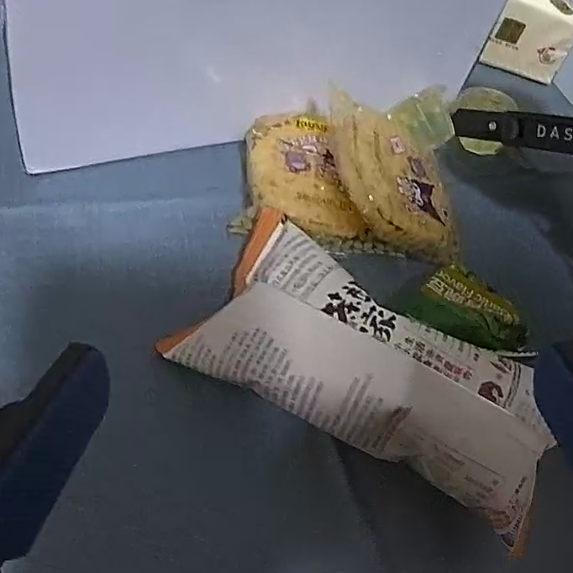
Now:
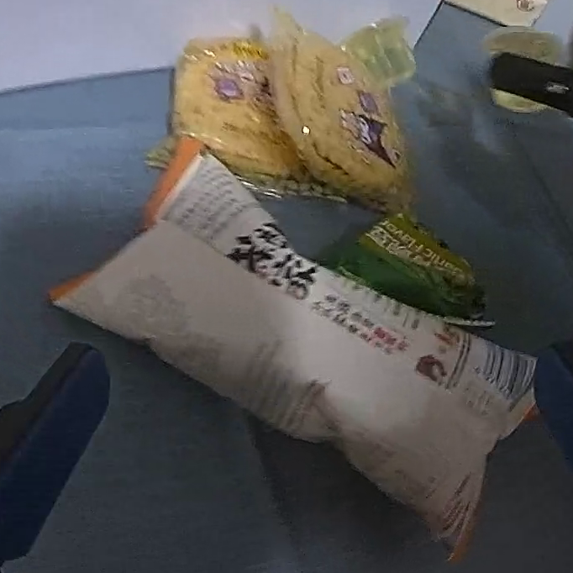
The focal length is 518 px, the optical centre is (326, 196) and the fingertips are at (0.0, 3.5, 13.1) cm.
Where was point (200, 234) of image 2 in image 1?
[295, 293]
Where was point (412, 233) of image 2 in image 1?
[463, 281]
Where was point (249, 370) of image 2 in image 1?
[344, 403]
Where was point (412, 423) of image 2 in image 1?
[477, 437]
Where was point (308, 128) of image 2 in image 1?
[372, 195]
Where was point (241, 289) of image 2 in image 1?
[335, 336]
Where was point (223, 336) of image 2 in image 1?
[321, 376]
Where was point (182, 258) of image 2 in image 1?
[281, 313]
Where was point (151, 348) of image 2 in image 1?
[255, 389]
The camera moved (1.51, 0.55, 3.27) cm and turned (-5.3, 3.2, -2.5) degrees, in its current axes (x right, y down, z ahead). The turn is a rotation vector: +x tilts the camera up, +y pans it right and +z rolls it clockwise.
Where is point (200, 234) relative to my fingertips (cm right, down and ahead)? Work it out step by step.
Same point in image 1: (295, 293)
Lens distortion: small
Without the rotation = (295, 293) rotated by (5.3, -3.2, 2.5) degrees = (263, 242)
Shift in x = 263 - 200 = 63 px
Pixels from centre = 263 - 326 = -63 px
Depth = (focal length · move right - pixels from centre · move ahead) / shift = (518 · 1.51 - (-63) · 3.27) / 63 = (782.18 - (-206.01)) / 63 = 988.19 / 63 = 15.7 cm
Right of the camera = (x - centre x) · depth / focal length = (200 - 326) · 15.7 / 518 = -3.8 cm
Down from the camera = (y - centre y) · depth / focal length = (234 - 196) · 15.7 / 518 = 1.2 cm
Offset = (right, down, depth) - fingertips = (-3.8, 1.2, 15.7) - (0.0, 3.5, 13.1) = (-3.8, -2.3, 2.6) cm
Between the fingers? no
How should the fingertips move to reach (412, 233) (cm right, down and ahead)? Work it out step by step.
Same point in image 1: (463, 281)
Lens distortion: too large to triangulate
Estimated depth ≈ 20.5 cm
Right of the camera = (x - centre x) · depth / focal length = (412 - 326) · 20.5 / 518 = 3.4 cm
Down from the camera = (y - centre y) · depth / focal length = (233 - 196) · 20.5 / 518 = 1.5 cm
Offset = (right, down, depth) - fingertips = (3.4, 1.5, 20.5) - (0.0, 3.5, 13.1) = (3.4, -2.0, 7.4) cm
Between the fingers? no
